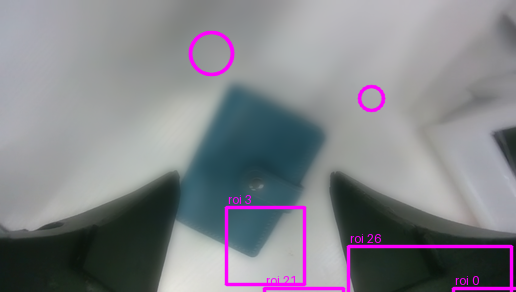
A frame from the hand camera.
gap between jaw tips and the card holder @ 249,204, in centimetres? 4.1 centimeters.
